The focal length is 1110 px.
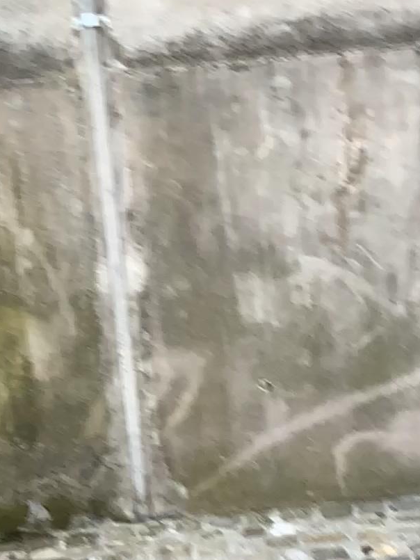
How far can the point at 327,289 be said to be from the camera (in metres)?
3.19

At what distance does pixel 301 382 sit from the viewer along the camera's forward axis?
3217mm

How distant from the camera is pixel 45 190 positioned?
3.16 m

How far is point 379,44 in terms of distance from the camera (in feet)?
10.3

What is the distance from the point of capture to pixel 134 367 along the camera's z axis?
10.5 feet

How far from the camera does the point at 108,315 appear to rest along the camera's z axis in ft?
10.4

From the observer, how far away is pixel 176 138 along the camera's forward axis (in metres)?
3.15

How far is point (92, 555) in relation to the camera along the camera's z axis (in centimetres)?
301

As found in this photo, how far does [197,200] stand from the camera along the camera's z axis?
316 centimetres
